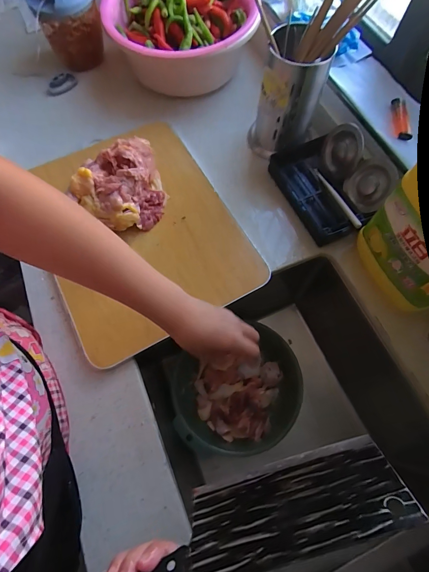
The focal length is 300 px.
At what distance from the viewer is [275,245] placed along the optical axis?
50.8cm

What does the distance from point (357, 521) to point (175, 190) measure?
48.8 cm

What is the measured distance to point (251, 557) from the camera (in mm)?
232

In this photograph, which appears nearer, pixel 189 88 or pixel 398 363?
pixel 398 363

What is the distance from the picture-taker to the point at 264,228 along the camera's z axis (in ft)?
1.71

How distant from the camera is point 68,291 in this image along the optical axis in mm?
470

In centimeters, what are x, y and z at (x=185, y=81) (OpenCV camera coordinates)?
(-5.7, -40.1, 60.0)

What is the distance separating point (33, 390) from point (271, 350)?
0.42 metres

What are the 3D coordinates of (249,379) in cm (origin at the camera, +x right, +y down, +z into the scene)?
(7.0, 18.4, 60.3)

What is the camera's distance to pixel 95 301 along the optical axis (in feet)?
1.51

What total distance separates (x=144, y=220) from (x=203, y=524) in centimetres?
40.4

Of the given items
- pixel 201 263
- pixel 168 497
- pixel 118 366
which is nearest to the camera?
pixel 168 497

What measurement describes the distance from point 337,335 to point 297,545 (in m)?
0.64

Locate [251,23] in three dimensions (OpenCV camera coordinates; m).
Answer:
(0.066, -0.475, 0.552)

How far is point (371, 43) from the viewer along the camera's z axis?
0.55 metres

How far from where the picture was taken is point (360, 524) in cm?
22.7

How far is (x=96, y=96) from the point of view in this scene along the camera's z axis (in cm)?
65.0

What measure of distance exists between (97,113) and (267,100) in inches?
14.63

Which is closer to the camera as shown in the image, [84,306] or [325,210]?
[84,306]

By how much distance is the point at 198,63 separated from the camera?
55.4 centimetres

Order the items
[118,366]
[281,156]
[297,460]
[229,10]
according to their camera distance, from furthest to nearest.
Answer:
[229,10]
[281,156]
[118,366]
[297,460]

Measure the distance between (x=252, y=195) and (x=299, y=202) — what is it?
0.09 meters
